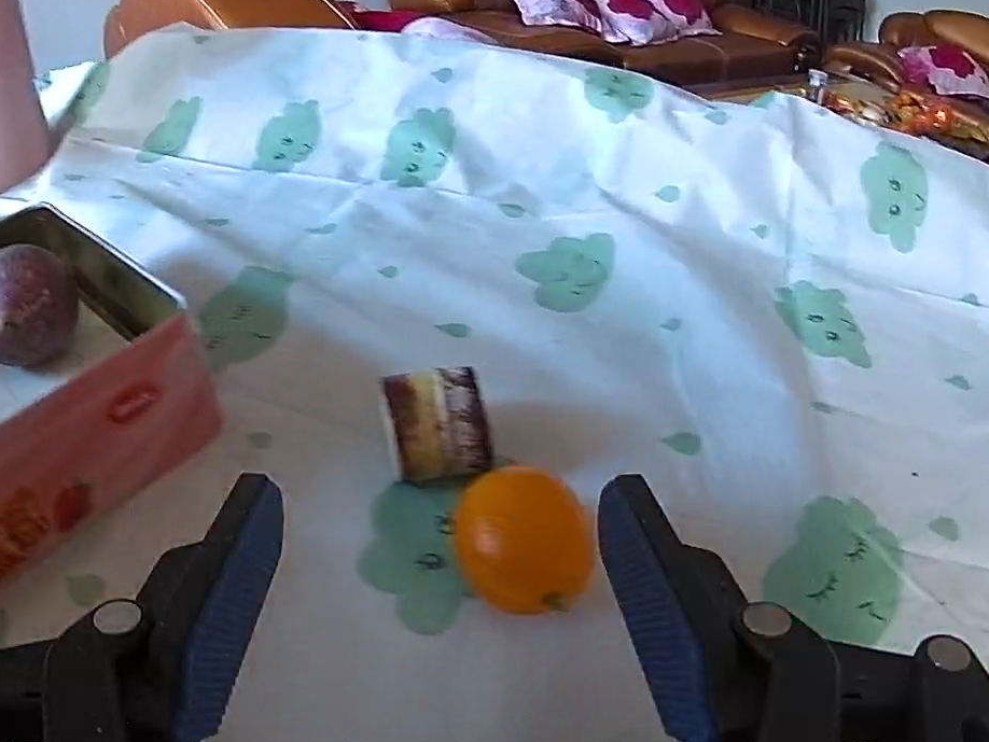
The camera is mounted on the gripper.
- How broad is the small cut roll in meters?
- ~0.027 m
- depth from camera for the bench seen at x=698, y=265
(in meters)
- ~0.288 m
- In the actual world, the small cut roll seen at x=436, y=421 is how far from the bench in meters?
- ~0.168 m
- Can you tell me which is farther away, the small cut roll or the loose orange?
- the small cut roll
